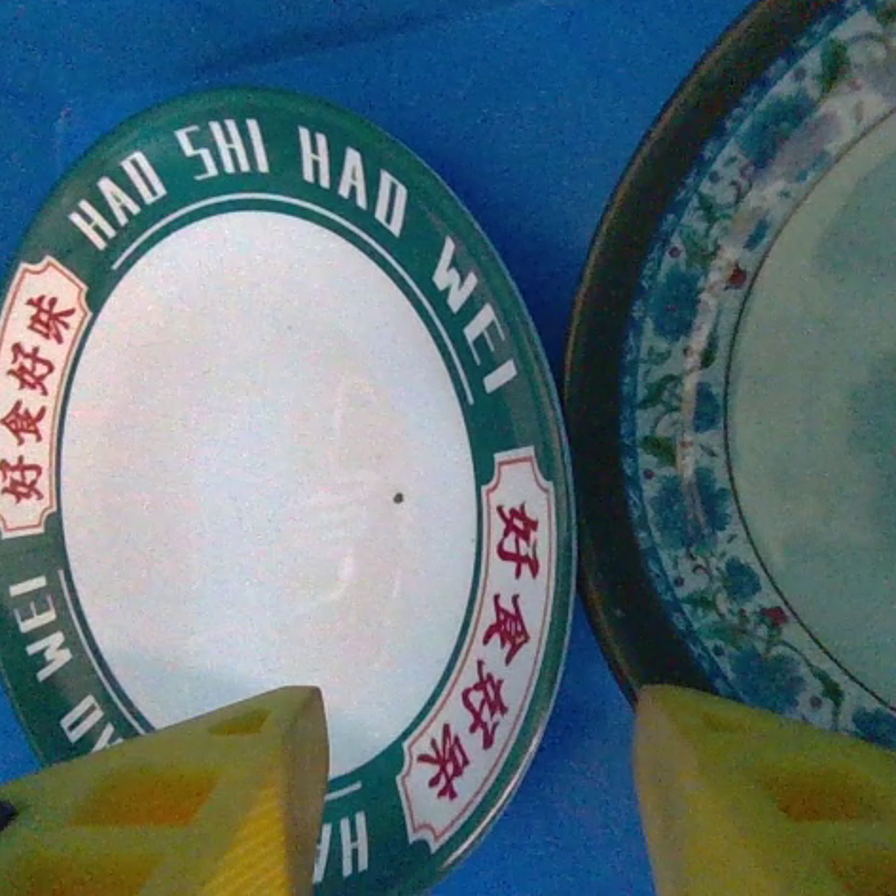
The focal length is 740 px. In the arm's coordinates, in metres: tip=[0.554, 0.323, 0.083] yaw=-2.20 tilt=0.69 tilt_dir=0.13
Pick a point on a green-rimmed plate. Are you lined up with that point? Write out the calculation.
Green-rimmed plate: at (269, 455)
Going straight down, the gripper lands at: (586, 656)
Offset right in the picture ≈ -0.085 m
Offset up in the picture ≈ 0.035 m
Picture right, in the arm's axes = (cos(yaw), sin(yaw)) = (cos(-2.20), sin(-2.20)) = (-0.589, -0.808)
Picture up, in the arm's axes = (-sin(yaw), cos(yaw)) = (0.808, -0.589)
Move = offset right × picture right + offset up × picture up = -0.085 × (-0.589, -0.808) + 0.035 × (0.808, -0.589) = (0.078, 0.048) m
New position = tip + move = (0.554, 0.323) + (0.078, 0.048) = (0.632, 0.371) m
Length of the move = √(0.078² + 0.048²) = 0.092 m
Lined up (within 0.02 m)? 0.092 ≥ 0.02, so no
